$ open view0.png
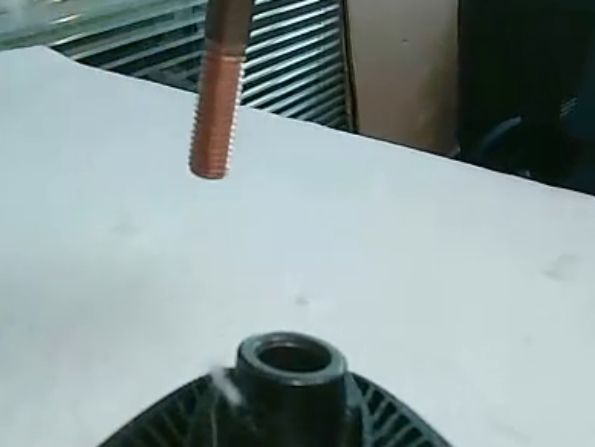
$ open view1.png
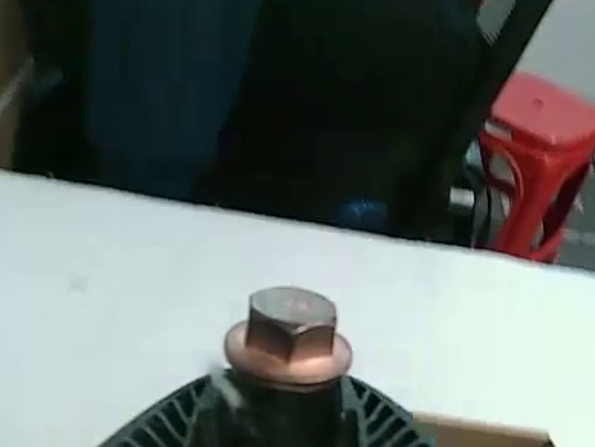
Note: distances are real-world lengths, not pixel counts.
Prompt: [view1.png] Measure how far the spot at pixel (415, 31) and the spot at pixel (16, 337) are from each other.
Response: roughly 38.0 centimeters

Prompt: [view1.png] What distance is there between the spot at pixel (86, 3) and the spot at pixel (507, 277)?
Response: Around 35.3 centimeters, point to point.

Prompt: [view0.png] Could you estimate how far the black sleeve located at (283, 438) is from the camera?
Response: 11.7 centimeters, roughly.

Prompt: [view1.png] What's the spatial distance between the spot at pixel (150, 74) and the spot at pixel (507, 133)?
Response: approx 87.2 centimeters

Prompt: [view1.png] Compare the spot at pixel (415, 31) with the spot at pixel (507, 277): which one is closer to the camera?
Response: the spot at pixel (507, 277)

